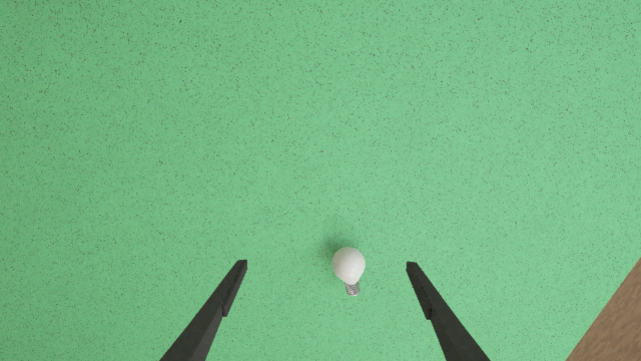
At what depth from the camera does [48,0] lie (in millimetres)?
341

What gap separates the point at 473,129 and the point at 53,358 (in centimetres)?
62.6

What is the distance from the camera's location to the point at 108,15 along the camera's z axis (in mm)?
344

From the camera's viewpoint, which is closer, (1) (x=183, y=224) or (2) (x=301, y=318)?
(1) (x=183, y=224)

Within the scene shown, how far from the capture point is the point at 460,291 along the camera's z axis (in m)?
0.439

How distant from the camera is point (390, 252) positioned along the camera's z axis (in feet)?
1.388

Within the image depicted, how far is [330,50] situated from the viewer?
0.349 metres

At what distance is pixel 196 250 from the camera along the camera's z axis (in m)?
0.430

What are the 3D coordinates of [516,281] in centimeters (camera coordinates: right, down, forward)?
(23.8, 12.3, 43.1)

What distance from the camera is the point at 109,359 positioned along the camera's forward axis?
0.494 m

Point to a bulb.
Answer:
[349, 268]

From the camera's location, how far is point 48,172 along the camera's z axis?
40.2 cm

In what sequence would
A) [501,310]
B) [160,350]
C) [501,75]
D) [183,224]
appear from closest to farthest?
[501,75] → [183,224] → [501,310] → [160,350]

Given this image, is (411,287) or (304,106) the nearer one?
(304,106)

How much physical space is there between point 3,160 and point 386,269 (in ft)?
1.498

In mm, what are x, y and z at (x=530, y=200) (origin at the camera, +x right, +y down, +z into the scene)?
(234, 22, 395)

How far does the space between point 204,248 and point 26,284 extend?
24.4 cm

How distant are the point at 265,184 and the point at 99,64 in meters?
0.207
